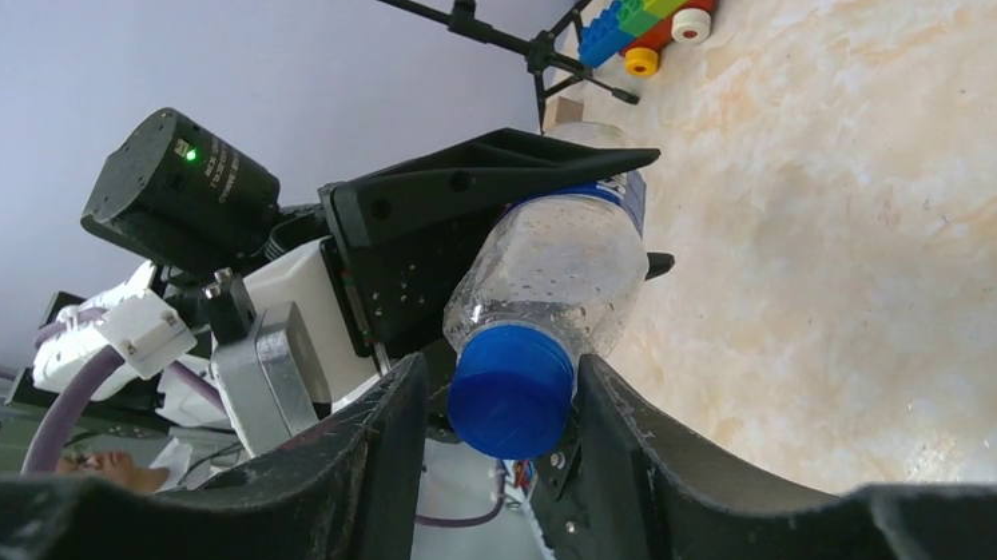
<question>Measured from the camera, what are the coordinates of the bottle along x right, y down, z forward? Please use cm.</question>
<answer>(0.7, 0.4, 16.5)</answer>
